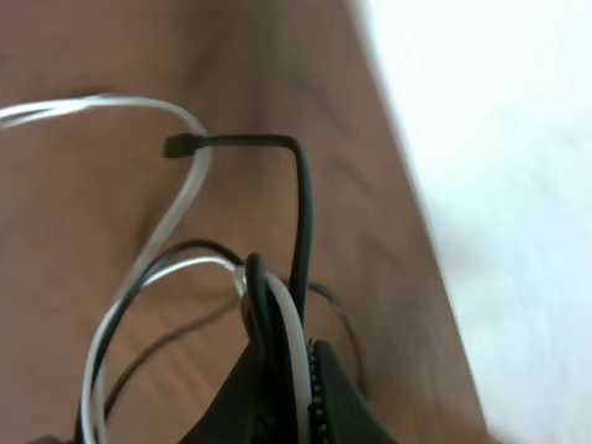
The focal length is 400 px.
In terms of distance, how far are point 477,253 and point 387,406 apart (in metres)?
0.25

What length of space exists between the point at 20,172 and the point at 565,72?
1.221 ft

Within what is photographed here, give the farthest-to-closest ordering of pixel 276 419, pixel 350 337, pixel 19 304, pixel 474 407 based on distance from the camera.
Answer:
pixel 474 407
pixel 350 337
pixel 19 304
pixel 276 419

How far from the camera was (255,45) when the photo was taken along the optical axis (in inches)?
12.35

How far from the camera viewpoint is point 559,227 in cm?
40.3

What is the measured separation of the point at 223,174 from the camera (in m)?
0.32

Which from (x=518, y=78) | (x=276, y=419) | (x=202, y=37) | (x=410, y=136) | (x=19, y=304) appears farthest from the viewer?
(x=410, y=136)

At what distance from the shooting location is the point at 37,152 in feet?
0.76

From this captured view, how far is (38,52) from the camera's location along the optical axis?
0.22m

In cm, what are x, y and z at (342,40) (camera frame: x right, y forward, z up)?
(4.3, 37.4, 17.0)

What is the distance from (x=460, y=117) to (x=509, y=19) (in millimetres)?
102

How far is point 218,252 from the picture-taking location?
32.8 cm

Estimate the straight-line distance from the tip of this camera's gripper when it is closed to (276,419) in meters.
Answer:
0.02

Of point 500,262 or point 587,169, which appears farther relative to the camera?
point 500,262

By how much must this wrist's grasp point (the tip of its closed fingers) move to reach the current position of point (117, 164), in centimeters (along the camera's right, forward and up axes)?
(-11.5, 16.6, 7.2)

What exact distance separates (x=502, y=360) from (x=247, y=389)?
2.414ft

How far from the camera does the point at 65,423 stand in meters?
0.27

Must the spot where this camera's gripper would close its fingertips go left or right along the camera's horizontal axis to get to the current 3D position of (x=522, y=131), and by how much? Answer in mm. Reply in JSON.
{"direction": "right", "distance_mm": 200}

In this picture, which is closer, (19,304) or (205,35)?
(19,304)

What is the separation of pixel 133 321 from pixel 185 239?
0.229 ft

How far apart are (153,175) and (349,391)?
0.24 meters

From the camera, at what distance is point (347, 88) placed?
39.1cm

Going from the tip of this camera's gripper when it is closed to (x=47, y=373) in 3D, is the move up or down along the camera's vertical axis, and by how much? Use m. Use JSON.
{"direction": "down", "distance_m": 0.065}

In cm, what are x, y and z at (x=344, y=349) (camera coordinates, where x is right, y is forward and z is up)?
(5.7, 47.2, -15.0)

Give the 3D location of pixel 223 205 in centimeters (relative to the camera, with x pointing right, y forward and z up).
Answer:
(-5.8, 32.3, 1.3)

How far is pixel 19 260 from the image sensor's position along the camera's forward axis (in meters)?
0.23

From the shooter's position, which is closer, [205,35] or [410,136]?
[205,35]
